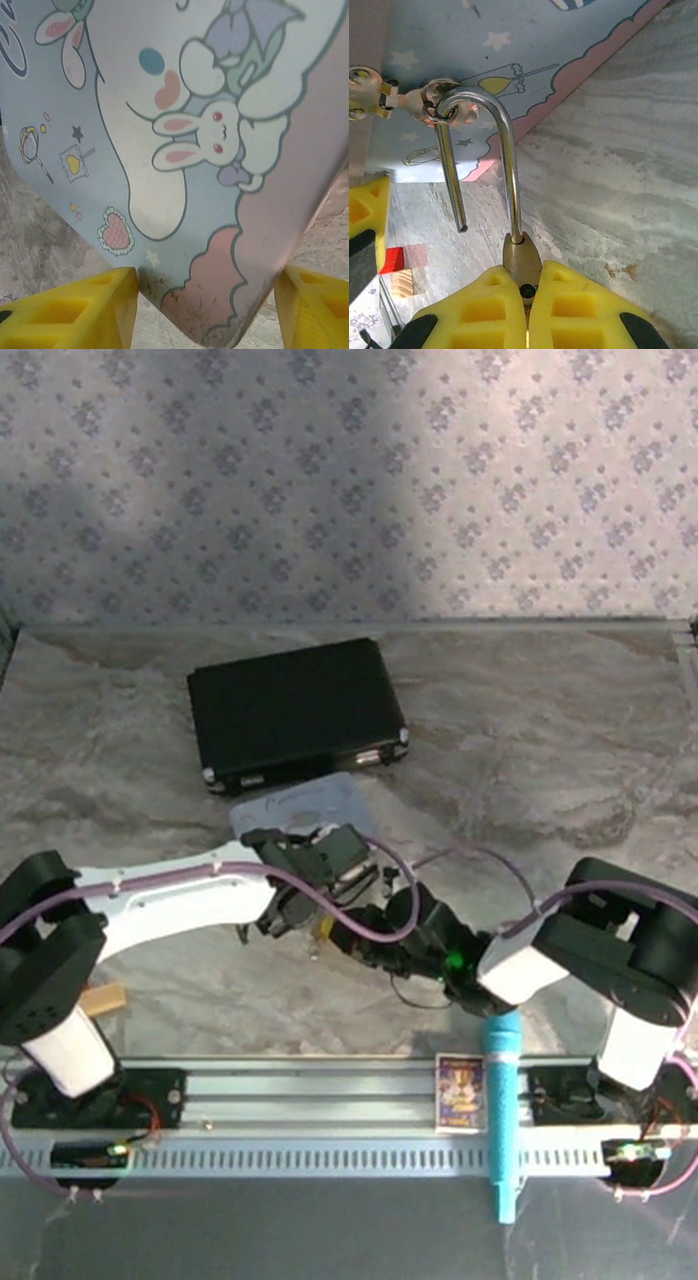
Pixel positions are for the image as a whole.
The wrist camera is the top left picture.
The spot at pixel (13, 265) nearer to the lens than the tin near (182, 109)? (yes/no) No
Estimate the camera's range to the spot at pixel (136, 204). The spot at pixel (136, 204) sits about 0.086 m away.
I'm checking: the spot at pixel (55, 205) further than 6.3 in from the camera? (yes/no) No
